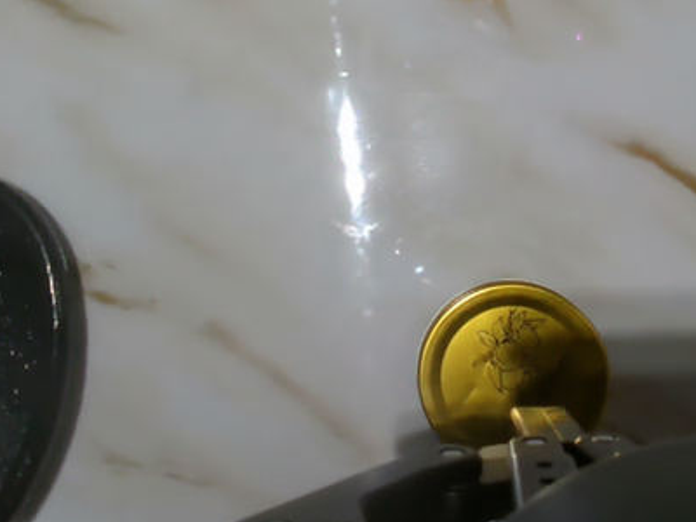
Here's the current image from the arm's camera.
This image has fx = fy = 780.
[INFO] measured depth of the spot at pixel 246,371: 31.3 cm
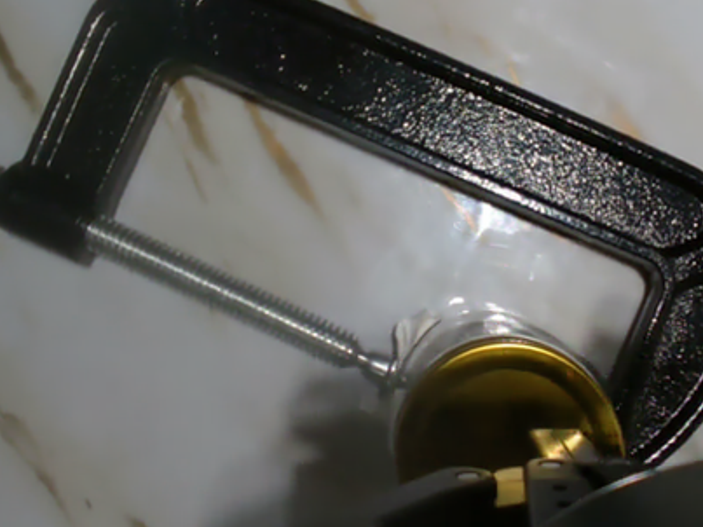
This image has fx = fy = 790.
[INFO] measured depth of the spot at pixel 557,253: 32.6 cm
